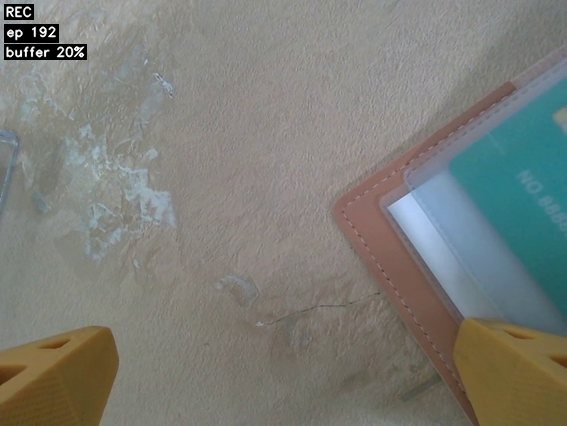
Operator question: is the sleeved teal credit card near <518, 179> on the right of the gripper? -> yes
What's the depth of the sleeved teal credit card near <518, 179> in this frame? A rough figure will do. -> ~3 in
